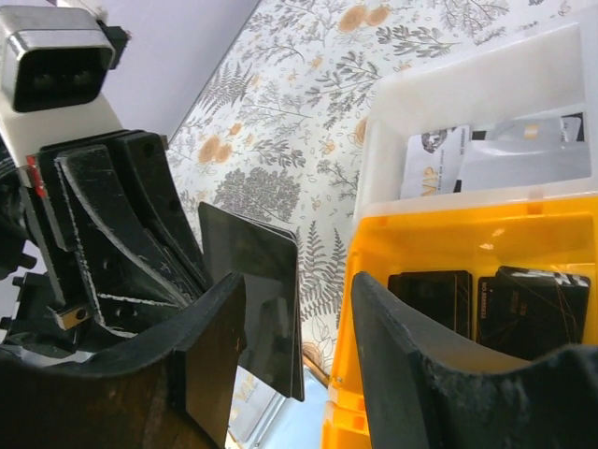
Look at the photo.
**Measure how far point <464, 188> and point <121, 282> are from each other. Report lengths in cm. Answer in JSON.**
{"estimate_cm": 25.1}

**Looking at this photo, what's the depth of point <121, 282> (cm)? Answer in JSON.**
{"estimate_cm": 21.8}

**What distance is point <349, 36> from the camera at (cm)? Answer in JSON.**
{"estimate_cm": 49.2}

